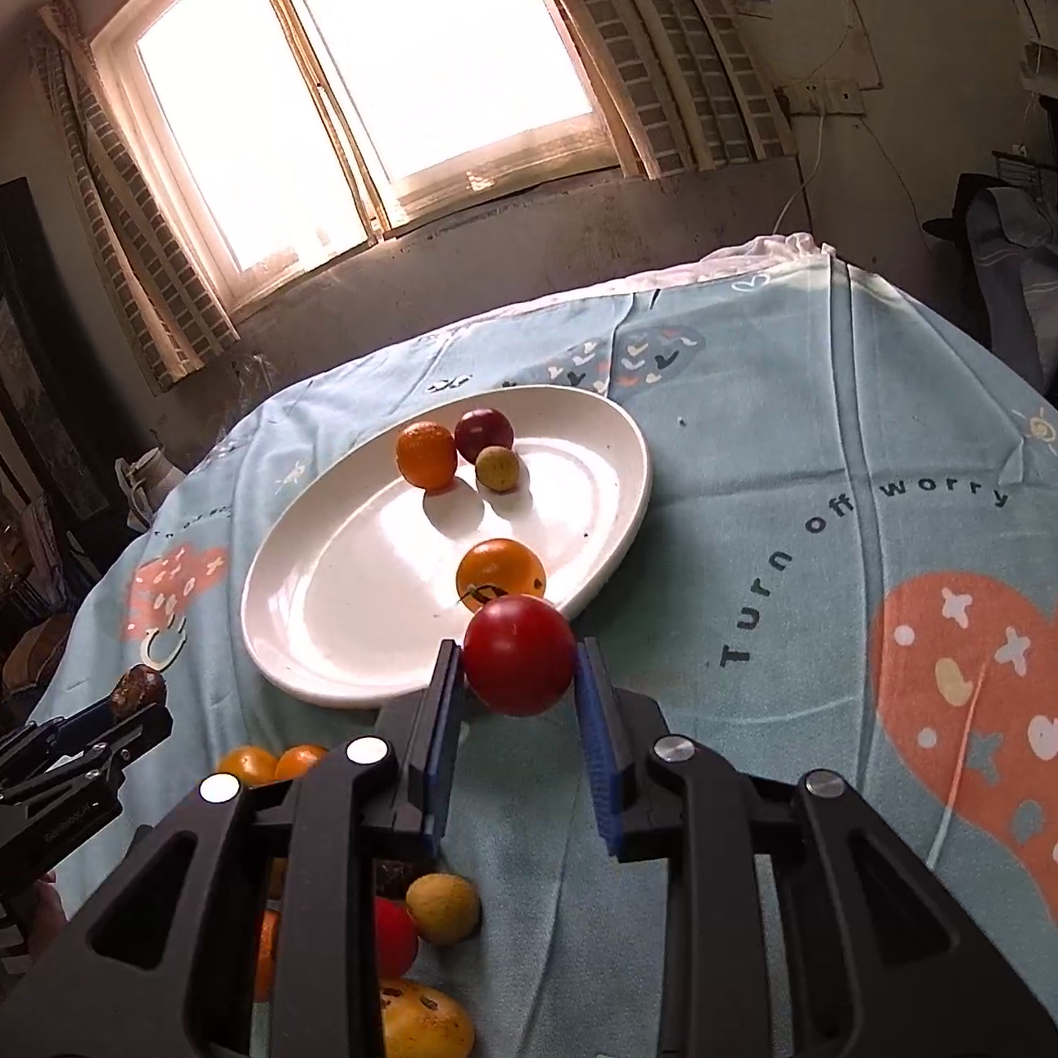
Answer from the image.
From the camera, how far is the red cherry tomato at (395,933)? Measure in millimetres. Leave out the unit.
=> 113
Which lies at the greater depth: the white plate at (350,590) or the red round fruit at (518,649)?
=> white plate
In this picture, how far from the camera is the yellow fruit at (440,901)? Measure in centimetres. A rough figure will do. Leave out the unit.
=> 13
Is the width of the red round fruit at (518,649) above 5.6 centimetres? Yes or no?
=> No
